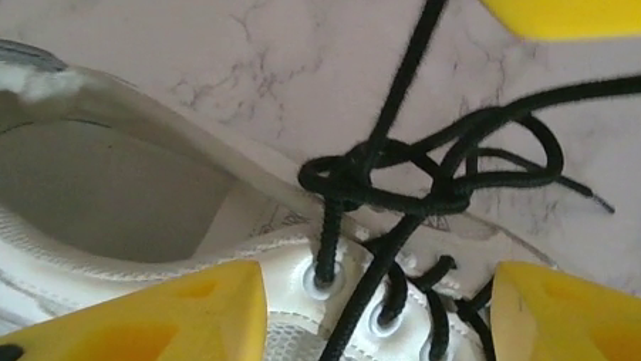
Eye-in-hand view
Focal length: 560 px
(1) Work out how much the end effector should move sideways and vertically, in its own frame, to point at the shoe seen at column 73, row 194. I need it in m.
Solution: 0.106 meters left, 0.044 meters down
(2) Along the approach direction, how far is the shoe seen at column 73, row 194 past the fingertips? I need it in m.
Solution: 0.082 meters
